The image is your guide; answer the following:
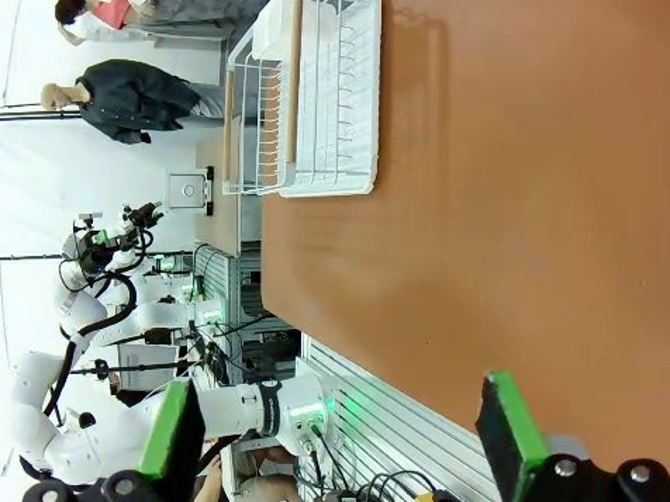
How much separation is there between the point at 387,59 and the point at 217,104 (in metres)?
2.535

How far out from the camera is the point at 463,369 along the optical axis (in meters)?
0.574

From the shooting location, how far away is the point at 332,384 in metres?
1.110

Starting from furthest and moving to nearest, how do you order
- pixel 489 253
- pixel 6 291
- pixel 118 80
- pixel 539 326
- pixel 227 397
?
pixel 6 291 > pixel 118 80 > pixel 227 397 > pixel 489 253 > pixel 539 326

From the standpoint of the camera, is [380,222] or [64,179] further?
[64,179]

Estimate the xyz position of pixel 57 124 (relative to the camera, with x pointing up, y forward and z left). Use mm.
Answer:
(916, 3214, 1996)

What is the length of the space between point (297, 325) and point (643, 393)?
0.807m

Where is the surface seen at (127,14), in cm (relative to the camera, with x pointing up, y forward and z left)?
(167.3, 313.4, 147.0)

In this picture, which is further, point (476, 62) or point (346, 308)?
point (346, 308)

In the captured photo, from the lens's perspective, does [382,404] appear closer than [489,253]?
No

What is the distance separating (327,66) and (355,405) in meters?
0.682

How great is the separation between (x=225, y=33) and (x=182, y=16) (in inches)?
29.59

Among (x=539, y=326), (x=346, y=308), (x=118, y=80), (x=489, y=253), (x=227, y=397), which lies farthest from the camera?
(x=118, y=80)

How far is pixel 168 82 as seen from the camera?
2.873 m

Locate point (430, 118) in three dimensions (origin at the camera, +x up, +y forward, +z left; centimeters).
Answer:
(17.3, 64.2, -12.3)

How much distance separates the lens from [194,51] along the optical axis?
4.771 meters

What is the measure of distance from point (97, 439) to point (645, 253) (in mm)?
1022

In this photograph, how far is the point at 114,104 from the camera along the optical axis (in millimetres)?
2797

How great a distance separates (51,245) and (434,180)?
344.5 centimetres

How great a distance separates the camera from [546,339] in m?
0.456

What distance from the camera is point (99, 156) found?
3363 millimetres

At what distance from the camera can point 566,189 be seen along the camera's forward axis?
17.28 inches

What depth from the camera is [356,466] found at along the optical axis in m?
1.022
